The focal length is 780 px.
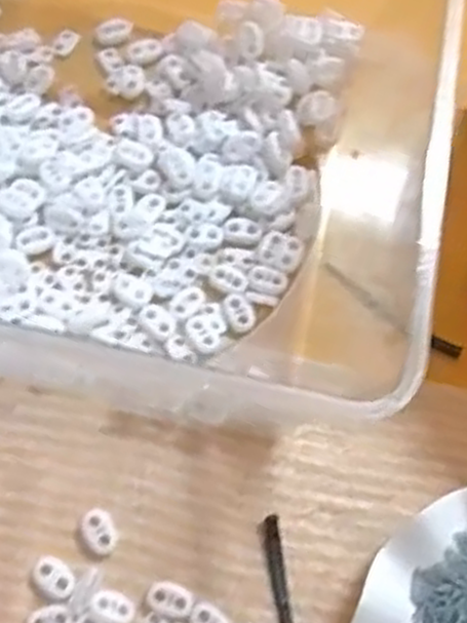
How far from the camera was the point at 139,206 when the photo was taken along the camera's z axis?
445 mm

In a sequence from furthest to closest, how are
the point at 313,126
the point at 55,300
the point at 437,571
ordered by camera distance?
the point at 313,126
the point at 55,300
the point at 437,571

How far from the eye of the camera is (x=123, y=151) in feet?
1.491

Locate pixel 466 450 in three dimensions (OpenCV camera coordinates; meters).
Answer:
(0.122, 0.073, 0.423)

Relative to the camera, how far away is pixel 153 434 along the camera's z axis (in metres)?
0.399

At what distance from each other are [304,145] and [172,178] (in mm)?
81

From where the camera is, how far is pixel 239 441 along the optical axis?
40.3 cm

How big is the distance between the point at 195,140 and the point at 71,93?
8.4 centimetres

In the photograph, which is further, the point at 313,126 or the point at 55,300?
the point at 313,126

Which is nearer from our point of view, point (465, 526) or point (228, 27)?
point (465, 526)

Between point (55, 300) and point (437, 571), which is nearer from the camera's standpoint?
point (437, 571)

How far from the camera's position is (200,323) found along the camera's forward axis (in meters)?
0.423

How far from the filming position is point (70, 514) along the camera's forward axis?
38.1cm

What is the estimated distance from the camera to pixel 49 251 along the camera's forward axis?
1.409ft

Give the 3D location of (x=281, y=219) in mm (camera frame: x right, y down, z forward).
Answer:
(26, -52, 450)

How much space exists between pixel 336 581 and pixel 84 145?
277 millimetres

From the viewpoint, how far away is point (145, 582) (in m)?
0.375

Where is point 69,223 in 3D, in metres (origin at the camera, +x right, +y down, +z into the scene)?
(-0.093, -0.050, 0.435)

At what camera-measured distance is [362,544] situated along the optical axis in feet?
1.287

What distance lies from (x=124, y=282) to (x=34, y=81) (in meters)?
0.146

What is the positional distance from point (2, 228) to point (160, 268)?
0.090 m

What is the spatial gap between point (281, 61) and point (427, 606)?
1.025ft

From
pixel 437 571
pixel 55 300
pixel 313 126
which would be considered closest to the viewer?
pixel 437 571
